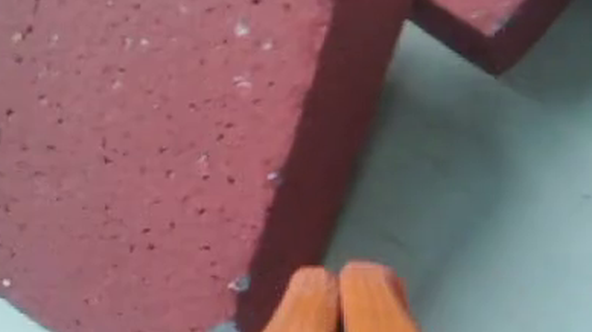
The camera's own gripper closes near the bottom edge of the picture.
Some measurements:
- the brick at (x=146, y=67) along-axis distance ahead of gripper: 2.7 inches
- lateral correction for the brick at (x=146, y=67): Left
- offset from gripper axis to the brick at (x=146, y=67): 1.8 inches to the left, 0.9 inches up
